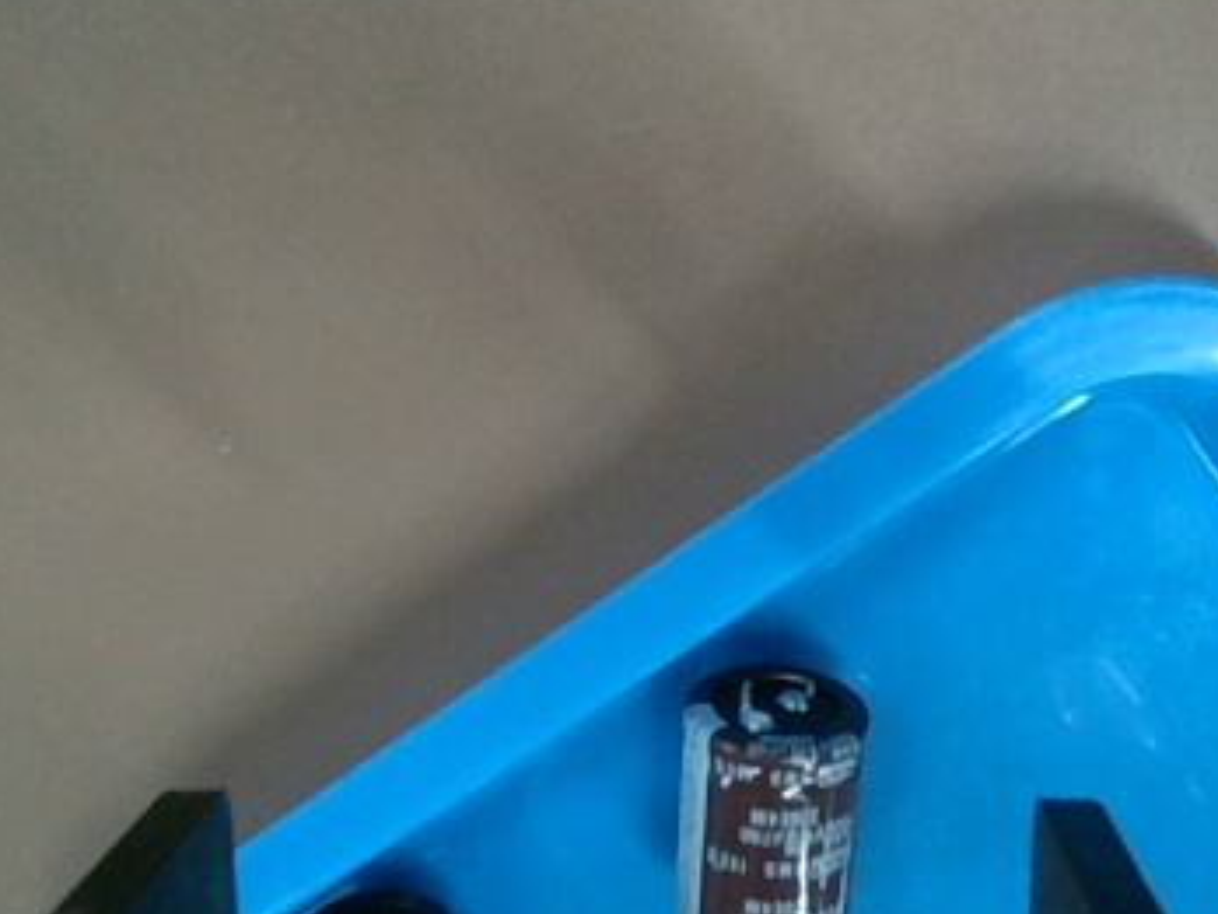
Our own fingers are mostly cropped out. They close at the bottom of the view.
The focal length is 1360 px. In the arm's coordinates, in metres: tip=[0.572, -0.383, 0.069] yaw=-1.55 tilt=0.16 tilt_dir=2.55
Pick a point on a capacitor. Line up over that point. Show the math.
Capacitor: at (771, 730)
Where the gripper would land: (697, 622)
Gap right in the picture: about 0.014 m
Gap up in the picture: about -0.007 m
Picture right, in the arm's axes = (cos(yaw), sin(yaw)) = (cos(-1.55), sin(-1.55)) = (0.021, -1.000)
Picture up, in the arm's axes = (-sin(yaw), cos(yaw)) = (1.000, 0.021)
Move = gap right * picture right + gap up * picture up = 0.014 * (0.021, -1.000) + (-0.007) * (1.000, 0.021) = (-0.007, -0.014) m
Target = tip + move = (0.572, -0.383) + (-0.007, -0.014) = (0.565, -0.397) m
Distance to move = sqrt((-0.007)^2 + (-0.014)^2) = 0.016 m
Already lined up (within 0.02 m)? 0.016 < 0.02, so yes
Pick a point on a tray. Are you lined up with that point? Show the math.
Tray: at (1146, 569)
Where the gripper would land: (697, 622)
Gap right in the picture: about 0.075 m
Gap up in the picture: about 0.011 m
Picture right, in the arm's axes = (cos(yaw), sin(yaw)) = (cos(-1.55), sin(-1.55)) = (0.021, -1.000)
Picture up, in the arm's axes = (-sin(yaw), cos(yaw)) = (1.000, 0.021)
Move = gap right * picture right + gap up * picture up = 0.075 * (0.021, -1.000) + 0.011 * (1.000, 0.021) = (0.013, -0.075) m
Target = tip + move = (0.572, -0.383) + (0.013, -0.075) = (0.585, -0.458) m
Distance to move = sqrt(0.013^2 + (-0.075)^2) = 0.076 m
Lined up (within 0.02 m)? 0.076 >= 0.02, so no
